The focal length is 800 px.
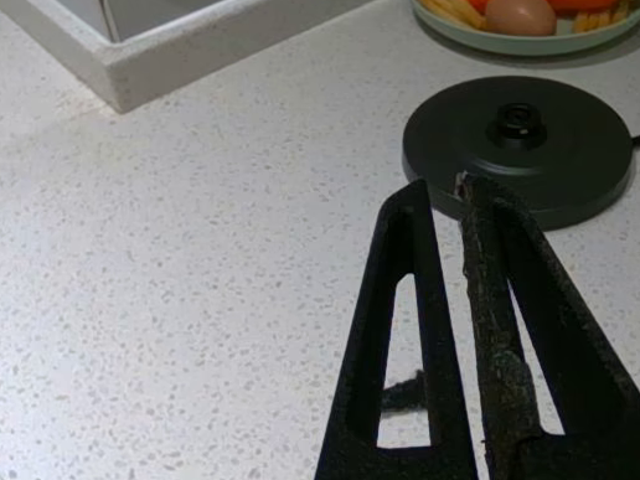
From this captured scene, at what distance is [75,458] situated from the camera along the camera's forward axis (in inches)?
14.76

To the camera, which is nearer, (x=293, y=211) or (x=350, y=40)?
(x=293, y=211)

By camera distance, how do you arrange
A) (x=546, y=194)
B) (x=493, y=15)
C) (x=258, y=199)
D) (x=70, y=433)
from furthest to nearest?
(x=493, y=15) > (x=258, y=199) > (x=546, y=194) > (x=70, y=433)

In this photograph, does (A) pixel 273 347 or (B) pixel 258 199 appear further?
(B) pixel 258 199

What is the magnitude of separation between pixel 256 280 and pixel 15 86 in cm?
28.7

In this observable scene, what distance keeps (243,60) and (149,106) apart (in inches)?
3.19

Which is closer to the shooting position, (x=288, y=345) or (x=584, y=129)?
(x=288, y=345)

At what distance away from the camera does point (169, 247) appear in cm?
46.7

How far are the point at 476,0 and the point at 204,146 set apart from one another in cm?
23.1

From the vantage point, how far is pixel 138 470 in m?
0.366

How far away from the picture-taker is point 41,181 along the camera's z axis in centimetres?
52.4

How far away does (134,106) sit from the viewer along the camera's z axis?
1.871 feet

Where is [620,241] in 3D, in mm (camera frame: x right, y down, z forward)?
(164, 1, 426)

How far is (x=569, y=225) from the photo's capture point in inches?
17.21

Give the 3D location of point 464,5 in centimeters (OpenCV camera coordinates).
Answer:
(10.8, -17.4, 58.9)

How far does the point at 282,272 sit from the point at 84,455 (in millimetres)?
135

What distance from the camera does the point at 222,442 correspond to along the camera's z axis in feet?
1.216

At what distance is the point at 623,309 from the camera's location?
39.4 cm

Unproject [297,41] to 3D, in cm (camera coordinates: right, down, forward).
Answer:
(-1.6, -15.2, 61.7)

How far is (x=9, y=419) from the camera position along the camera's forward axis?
396mm

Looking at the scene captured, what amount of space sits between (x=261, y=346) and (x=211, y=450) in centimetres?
6.0

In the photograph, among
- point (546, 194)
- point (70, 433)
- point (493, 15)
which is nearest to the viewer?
point (70, 433)

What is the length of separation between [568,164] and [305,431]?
214 millimetres
